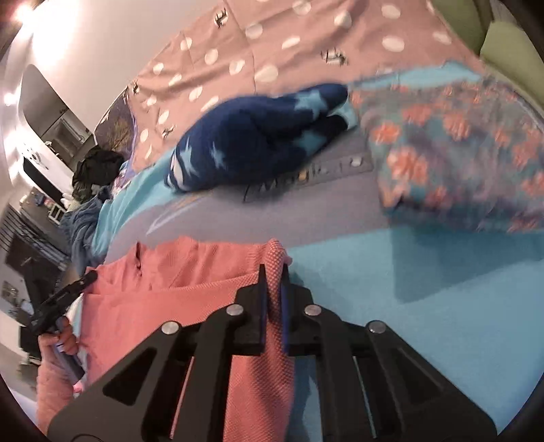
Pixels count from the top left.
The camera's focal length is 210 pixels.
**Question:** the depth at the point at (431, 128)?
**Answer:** 0.087 metres

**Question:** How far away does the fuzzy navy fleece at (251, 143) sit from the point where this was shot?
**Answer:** 0.177 metres

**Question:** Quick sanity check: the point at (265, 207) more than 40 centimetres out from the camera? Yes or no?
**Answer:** No

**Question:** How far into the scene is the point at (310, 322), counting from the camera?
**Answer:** 0.075 metres

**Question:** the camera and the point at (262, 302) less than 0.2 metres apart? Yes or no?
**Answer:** Yes

